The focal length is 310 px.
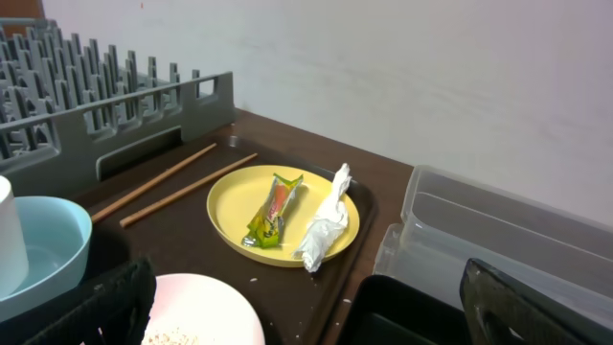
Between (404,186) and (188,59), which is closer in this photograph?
(404,186)

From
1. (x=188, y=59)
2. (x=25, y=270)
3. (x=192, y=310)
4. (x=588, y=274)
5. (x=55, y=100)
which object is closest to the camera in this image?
(x=192, y=310)

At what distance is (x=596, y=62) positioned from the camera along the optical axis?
1.460ft

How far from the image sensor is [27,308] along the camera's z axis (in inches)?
8.24

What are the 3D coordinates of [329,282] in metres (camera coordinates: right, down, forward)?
(0.026, 0.113, 0.316)

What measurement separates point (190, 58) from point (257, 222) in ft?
1.70

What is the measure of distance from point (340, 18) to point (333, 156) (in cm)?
24.8

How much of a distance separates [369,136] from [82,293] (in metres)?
0.58

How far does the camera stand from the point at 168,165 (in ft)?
1.45

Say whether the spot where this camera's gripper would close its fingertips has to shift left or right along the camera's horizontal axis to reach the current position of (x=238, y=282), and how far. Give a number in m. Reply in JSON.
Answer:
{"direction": "left", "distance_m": 0.062}

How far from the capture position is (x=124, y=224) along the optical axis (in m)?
0.33

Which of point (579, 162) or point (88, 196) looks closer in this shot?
point (88, 196)

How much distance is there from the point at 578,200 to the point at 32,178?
2.517 ft

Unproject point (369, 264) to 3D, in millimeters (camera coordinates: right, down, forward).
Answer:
(73, 105, 347)

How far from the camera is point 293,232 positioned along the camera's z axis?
0.37 m

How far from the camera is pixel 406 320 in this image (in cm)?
28.4

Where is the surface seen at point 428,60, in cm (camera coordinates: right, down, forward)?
(21.3, -18.8, 52.8)

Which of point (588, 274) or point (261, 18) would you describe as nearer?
point (588, 274)

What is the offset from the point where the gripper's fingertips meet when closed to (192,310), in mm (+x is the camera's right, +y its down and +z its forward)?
(-81, 66, 130)

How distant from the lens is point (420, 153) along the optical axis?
0.59 m

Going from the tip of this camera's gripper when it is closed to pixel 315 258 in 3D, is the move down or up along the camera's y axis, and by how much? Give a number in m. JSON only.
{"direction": "down", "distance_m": 0.050}

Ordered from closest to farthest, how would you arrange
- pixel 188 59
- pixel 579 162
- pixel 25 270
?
pixel 25 270 → pixel 579 162 → pixel 188 59

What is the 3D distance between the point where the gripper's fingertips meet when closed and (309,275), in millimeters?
236

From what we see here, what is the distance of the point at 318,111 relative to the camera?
2.084 ft

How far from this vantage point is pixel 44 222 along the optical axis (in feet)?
0.92

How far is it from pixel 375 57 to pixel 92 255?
50.9cm

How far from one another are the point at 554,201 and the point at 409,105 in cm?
29.8
